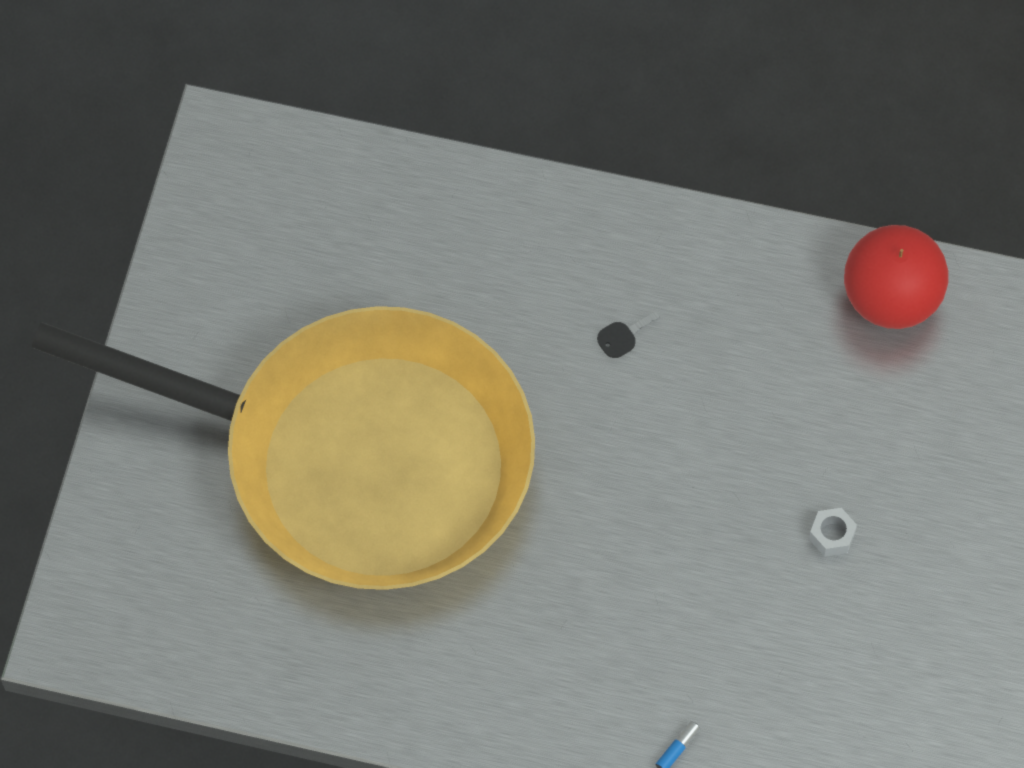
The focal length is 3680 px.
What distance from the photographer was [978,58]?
3780 millimetres

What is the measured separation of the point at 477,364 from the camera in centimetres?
292.0

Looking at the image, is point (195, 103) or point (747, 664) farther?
point (195, 103)

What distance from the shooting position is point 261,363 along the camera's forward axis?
2903mm

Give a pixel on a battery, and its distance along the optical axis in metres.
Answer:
(678, 745), 2.810 metres

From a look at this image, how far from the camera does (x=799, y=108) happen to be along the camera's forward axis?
3.758 meters

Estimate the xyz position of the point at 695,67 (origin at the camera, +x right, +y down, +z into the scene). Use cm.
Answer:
(18.8, -32.5, 377.8)

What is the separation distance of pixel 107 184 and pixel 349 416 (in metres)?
0.877

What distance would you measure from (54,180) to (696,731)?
1.193m

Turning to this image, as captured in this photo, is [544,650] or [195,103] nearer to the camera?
[544,650]

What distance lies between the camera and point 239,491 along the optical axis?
9.382 ft

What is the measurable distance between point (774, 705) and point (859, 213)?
0.982m

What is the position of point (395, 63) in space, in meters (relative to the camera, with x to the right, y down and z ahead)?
(-0.120, -0.329, 3.782)

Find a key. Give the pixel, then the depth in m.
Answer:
[622, 336], 2.957 m

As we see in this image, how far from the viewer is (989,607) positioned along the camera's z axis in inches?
112.79

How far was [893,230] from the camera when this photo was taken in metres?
2.920

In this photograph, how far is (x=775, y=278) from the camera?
9.777ft

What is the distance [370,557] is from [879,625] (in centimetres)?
40.0
